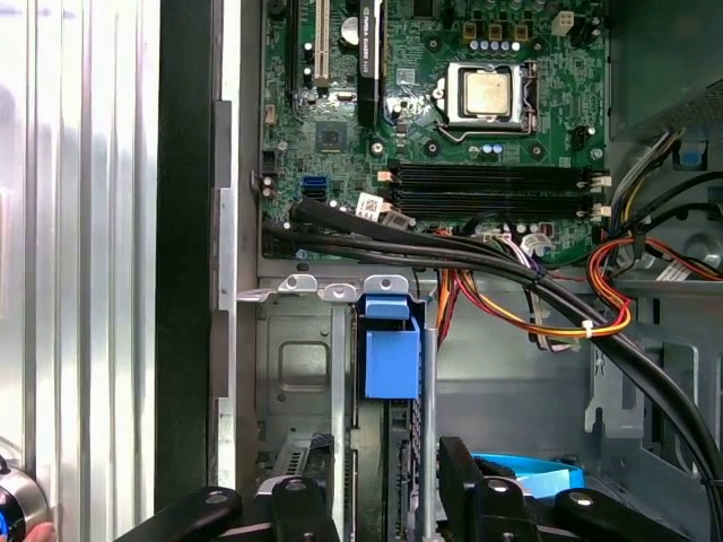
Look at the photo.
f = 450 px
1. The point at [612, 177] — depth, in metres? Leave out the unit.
0.330
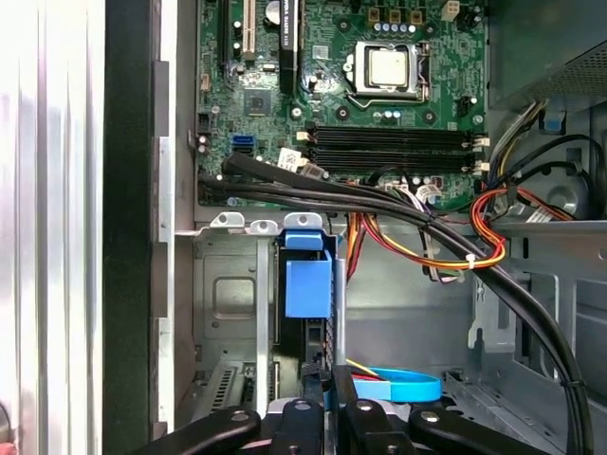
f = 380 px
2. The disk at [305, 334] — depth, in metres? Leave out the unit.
0.178
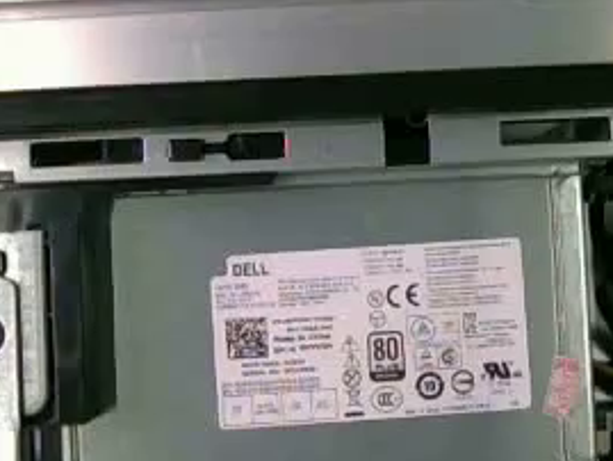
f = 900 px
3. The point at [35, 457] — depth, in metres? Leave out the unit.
0.216
